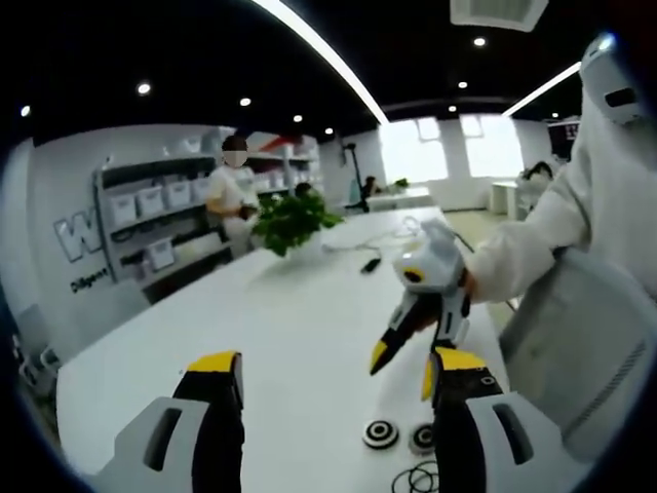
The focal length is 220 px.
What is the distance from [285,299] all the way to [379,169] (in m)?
4.889

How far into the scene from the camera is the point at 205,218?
8.260ft

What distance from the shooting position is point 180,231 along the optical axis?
7.216 feet

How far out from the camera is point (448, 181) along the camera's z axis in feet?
14.195

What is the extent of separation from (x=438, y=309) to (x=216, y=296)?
2.420 feet

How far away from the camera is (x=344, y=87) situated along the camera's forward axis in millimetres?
3172

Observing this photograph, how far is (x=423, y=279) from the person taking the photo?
0.234 m

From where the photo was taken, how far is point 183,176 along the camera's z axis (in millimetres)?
2110

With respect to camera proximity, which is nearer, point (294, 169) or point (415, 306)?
point (415, 306)

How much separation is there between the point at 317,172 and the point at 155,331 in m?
4.469

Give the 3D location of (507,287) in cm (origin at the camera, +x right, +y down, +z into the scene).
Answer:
(25.2, 5.1, 23.9)

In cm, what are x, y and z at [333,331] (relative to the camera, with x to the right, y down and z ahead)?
(0.1, 16.4, 43.1)

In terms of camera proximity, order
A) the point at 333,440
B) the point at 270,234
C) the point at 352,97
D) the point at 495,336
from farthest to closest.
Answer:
the point at 352,97, the point at 270,234, the point at 495,336, the point at 333,440

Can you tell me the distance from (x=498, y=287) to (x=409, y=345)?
0.598 feet

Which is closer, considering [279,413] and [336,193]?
[279,413]

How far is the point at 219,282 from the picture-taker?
85.9 cm

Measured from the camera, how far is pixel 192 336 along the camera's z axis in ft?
1.540
